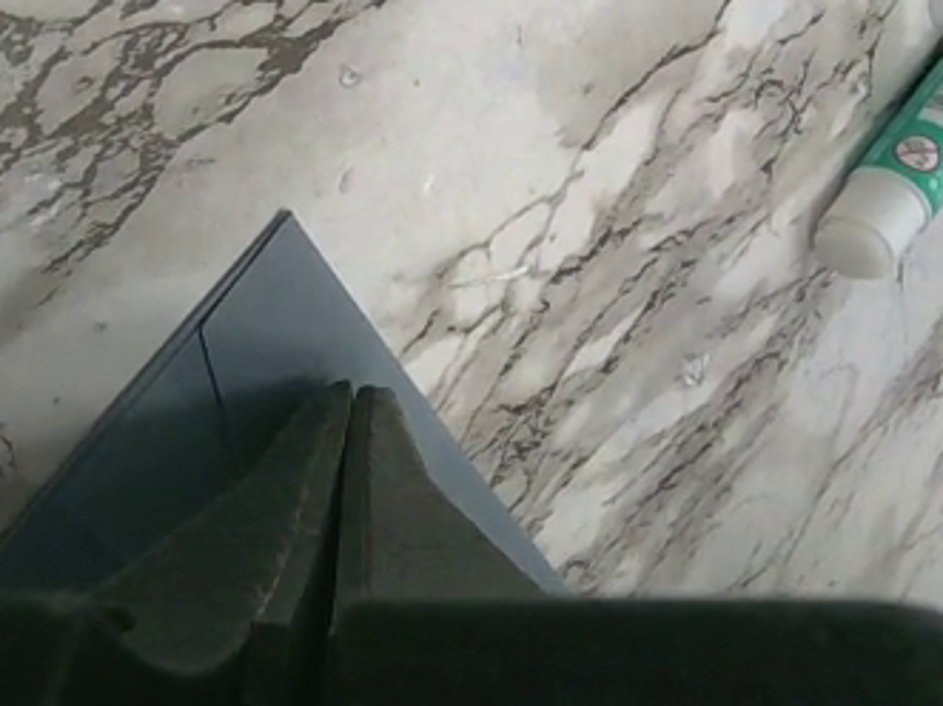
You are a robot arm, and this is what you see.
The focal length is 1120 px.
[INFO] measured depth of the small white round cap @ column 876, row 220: 9.2 inches
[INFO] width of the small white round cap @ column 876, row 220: 0.7 inches
